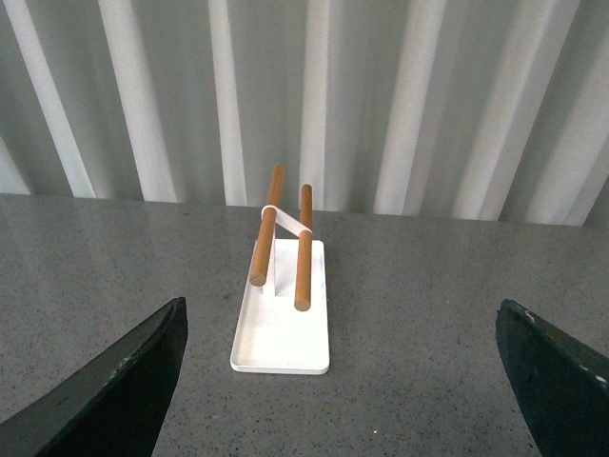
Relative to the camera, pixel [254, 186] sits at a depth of 28 in.
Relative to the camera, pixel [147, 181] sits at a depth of 28 in.
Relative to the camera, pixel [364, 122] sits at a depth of 26 in.
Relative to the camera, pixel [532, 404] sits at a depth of 3 in.
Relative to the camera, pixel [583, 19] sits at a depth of 22 in.
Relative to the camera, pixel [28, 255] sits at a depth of 22 in.
